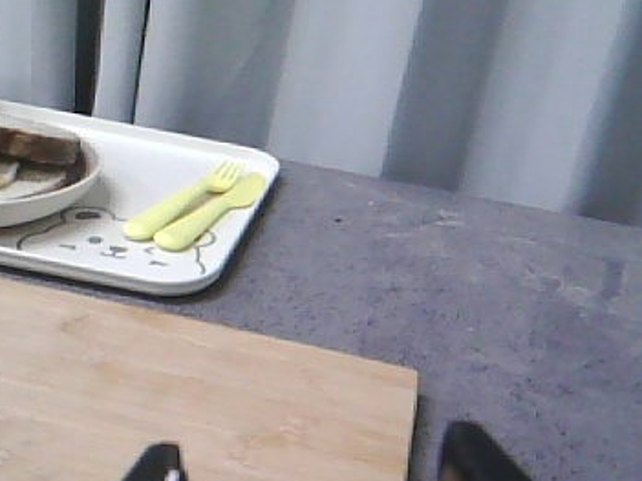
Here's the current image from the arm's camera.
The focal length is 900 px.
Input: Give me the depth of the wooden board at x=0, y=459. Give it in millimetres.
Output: 346 millimetres.
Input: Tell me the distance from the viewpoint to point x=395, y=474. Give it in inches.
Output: 14.8 inches.
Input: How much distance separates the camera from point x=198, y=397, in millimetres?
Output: 403 millimetres.
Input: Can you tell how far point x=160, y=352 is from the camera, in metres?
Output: 0.433 metres.
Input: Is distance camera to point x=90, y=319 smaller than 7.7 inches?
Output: Nope.
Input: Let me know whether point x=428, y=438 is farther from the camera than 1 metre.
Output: Nope.
